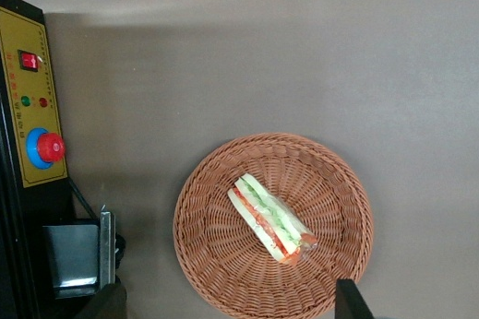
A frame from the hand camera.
The real-world width of the sandwich is close to 5.3cm.
